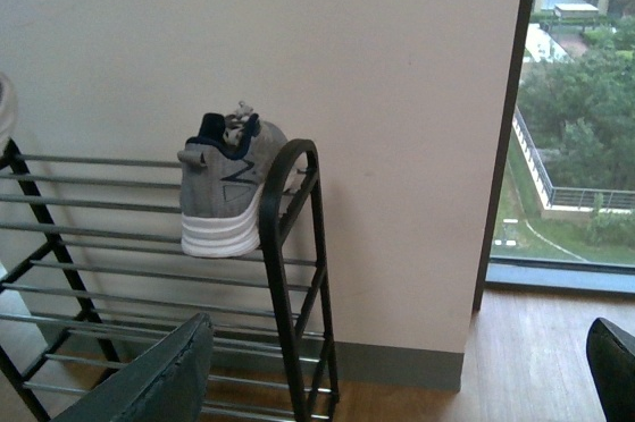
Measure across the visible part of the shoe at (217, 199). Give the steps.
Actual span ≈ 17.1 cm
Edges: (203, 257), (243, 103)
Span in the image = √((243 - 203)² + (257 - 103)²) = 159 px
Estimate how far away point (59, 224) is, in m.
0.764
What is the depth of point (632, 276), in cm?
120.7
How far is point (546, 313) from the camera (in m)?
1.122
